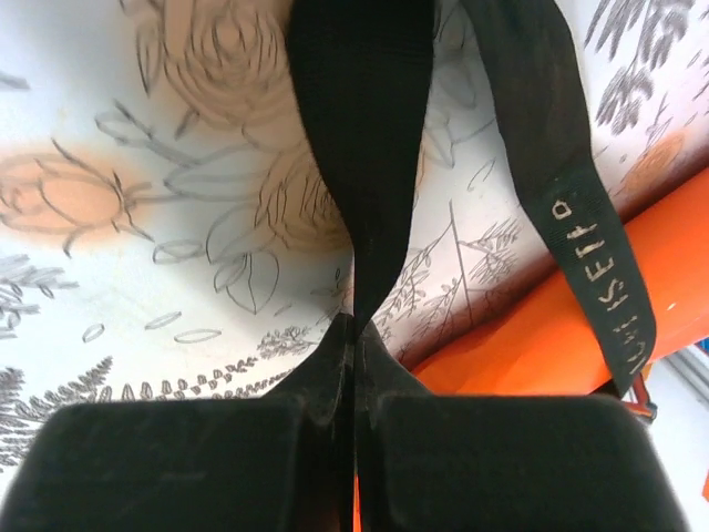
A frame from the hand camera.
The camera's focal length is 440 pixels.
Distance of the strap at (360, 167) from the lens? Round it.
10 centimeters
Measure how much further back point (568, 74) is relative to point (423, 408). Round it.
7 centimeters
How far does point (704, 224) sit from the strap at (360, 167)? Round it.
15 centimeters
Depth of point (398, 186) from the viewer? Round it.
10 centimeters
